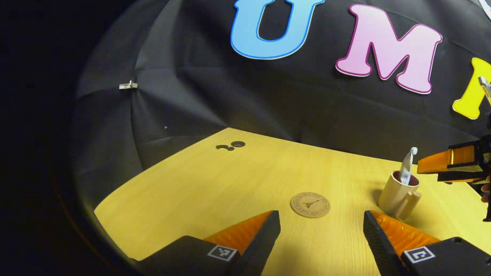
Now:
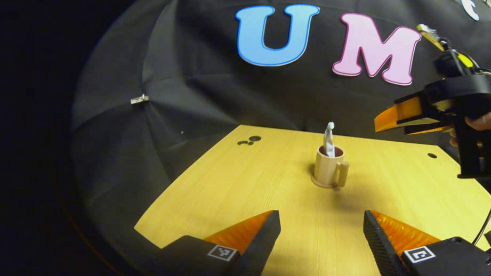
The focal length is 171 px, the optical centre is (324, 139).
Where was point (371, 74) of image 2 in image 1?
[383, 76]
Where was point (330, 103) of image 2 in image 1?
[331, 109]
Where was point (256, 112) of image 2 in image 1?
[244, 113]
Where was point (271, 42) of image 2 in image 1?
[267, 33]
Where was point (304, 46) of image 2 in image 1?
[304, 37]
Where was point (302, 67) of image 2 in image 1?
[300, 63]
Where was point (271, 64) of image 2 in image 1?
[264, 57]
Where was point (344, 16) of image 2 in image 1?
[353, 7]
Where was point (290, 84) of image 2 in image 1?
[285, 83]
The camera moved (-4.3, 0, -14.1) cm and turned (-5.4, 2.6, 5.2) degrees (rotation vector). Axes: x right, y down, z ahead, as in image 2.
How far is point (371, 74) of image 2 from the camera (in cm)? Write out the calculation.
Same point in image 1: (383, 76)
Lens distortion: too large to triangulate
Estimated depth ≈ 64.2 cm
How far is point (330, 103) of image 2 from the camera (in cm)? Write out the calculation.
Same point in image 1: (331, 109)
Lens distortion: too large to triangulate
Estimated depth ≈ 73.0 cm
